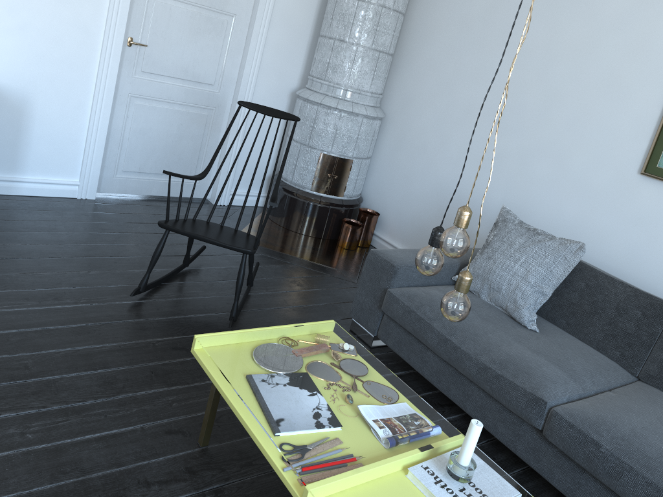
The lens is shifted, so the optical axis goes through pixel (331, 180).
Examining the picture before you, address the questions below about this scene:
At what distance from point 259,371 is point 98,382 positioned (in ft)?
29.5

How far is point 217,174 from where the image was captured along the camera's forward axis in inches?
128

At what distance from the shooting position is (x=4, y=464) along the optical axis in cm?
171

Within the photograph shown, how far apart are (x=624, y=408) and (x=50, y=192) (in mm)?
3537

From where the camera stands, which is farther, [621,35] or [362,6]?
[362,6]

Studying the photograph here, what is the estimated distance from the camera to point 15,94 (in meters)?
3.55

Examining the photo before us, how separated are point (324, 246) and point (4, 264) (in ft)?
7.08

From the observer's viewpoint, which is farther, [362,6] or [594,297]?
[362,6]

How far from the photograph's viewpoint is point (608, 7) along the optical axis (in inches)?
129

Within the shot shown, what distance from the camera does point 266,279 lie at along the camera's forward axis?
11.4ft

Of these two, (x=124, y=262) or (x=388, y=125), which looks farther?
(x=388, y=125)

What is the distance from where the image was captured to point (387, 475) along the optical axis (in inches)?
413

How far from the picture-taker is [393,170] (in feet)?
14.9

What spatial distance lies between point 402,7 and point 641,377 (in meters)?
2.92

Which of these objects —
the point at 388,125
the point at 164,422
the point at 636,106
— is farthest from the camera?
the point at 388,125

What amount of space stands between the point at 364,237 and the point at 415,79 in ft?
4.27

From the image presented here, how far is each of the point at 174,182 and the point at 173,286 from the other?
59.4 inches

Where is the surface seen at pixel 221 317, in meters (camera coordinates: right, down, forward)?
(-0.56, 0.69, 2.89)

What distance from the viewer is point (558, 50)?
3508 mm

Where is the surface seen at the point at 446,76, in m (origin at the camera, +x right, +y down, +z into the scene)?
(0.85, -0.77, 4.19)

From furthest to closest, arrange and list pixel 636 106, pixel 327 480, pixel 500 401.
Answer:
1. pixel 327 480
2. pixel 636 106
3. pixel 500 401

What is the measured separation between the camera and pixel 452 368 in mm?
2547

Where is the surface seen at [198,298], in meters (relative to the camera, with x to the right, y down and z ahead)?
(-0.70, 0.62, 3.01)
